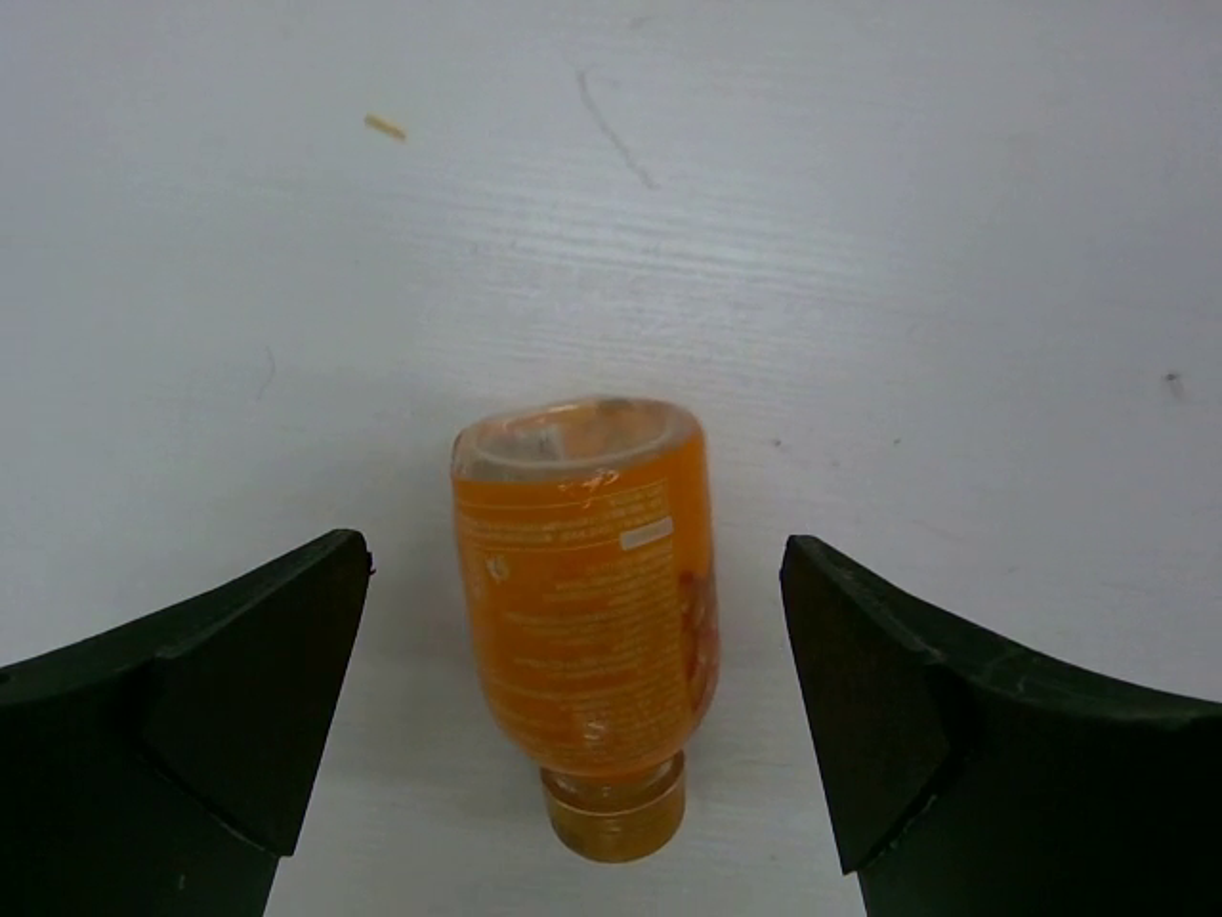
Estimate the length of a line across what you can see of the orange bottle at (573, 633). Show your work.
Physical size ~ 5.9 cm
Opposite edges: (474, 642), (719, 620)
Apparent size = sqrt((719 - 474)**2 + (642 - 620)**2) = 246 px
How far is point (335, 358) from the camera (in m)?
0.22
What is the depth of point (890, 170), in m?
0.22
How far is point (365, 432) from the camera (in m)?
0.22
